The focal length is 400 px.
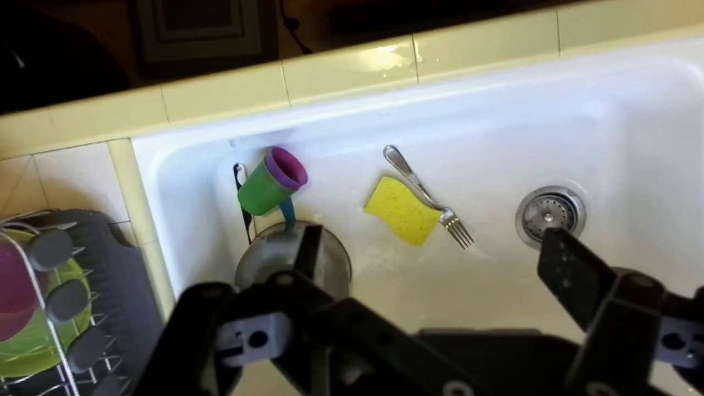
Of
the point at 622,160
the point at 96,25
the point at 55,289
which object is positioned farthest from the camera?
the point at 96,25

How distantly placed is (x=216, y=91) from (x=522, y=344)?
0.47 metres

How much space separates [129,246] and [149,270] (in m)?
0.04

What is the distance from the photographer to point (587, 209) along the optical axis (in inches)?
25.71

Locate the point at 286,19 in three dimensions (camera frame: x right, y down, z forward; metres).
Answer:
(-0.219, -0.581, 1.300)

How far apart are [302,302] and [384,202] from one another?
0.56 m

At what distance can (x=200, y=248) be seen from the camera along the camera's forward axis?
2.060ft

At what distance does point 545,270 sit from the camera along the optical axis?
15.9 centimetres

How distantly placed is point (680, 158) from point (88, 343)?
0.78m

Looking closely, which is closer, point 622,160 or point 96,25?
point 622,160

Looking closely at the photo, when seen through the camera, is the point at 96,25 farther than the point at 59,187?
Yes

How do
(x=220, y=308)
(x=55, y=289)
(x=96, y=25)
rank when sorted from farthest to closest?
(x=96, y=25), (x=55, y=289), (x=220, y=308)

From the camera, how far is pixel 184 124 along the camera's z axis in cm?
49.7

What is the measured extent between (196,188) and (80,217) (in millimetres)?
163

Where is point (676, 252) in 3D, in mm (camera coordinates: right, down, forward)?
(467, 77, 586)

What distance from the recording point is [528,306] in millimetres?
698

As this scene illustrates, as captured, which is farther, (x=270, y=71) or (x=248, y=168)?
(x=248, y=168)

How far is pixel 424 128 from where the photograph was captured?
64.5cm

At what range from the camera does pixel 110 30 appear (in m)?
1.35

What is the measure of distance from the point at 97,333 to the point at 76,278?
0.07m

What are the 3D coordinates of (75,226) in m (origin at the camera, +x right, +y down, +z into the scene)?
(-0.348, 0.033, 0.502)

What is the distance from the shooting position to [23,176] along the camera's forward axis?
0.55m

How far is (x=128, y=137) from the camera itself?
0.53m
